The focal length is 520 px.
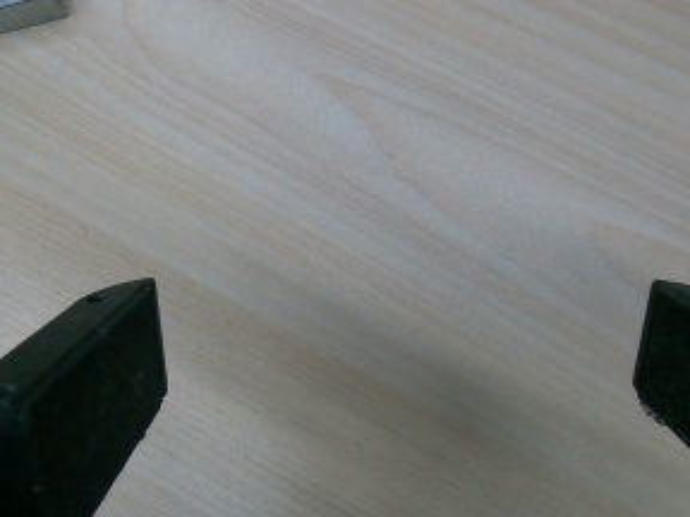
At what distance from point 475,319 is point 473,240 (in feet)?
0.07

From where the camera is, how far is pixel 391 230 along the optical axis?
14.5 cm

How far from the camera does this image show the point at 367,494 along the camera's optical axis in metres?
0.13

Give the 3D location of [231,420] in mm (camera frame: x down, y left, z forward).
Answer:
(43, 30, 137)

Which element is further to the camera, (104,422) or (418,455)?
(418,455)

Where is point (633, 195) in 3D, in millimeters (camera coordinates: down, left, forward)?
(-18, -82, 146)

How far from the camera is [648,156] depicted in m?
0.15

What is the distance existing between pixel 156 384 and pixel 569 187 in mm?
119

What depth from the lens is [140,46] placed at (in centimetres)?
15.6

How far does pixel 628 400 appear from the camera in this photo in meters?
0.14

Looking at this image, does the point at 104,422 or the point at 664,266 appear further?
the point at 664,266

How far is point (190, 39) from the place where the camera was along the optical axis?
6.16 inches

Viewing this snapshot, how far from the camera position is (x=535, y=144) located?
0.488ft

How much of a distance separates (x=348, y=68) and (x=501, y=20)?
0.160ft

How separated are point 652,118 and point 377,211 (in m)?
0.09

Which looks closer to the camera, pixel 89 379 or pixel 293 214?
pixel 89 379

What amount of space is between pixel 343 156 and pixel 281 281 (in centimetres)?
4.0

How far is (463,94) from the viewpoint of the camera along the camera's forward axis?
0.15 m

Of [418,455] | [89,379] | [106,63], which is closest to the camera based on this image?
[89,379]

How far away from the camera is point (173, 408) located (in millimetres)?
137

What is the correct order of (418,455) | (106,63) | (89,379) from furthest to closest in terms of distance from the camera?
1. (106,63)
2. (418,455)
3. (89,379)

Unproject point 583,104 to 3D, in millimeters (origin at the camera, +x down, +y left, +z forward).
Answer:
(-45, -70, 151)

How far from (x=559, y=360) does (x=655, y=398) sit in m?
0.05
